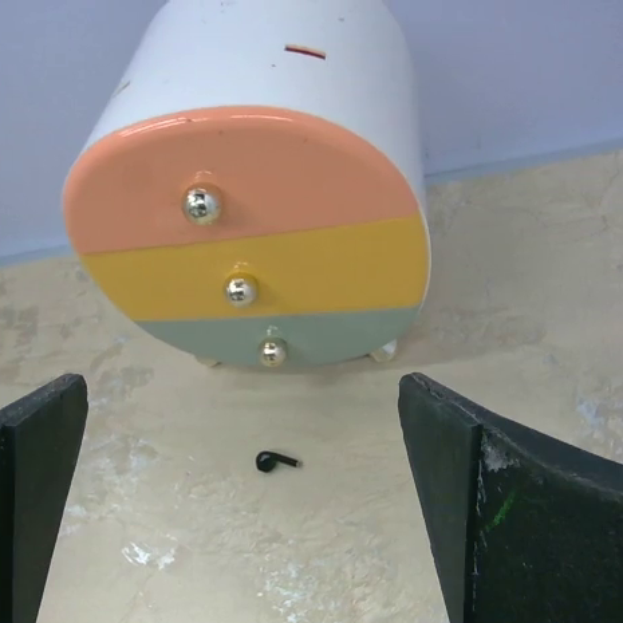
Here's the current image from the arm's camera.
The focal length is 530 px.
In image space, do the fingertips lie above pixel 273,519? Yes
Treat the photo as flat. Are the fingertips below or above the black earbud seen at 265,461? Above
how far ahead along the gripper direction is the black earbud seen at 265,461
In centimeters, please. Around 9.5 centimeters
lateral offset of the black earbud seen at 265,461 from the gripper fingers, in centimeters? Right 1.7 centimeters
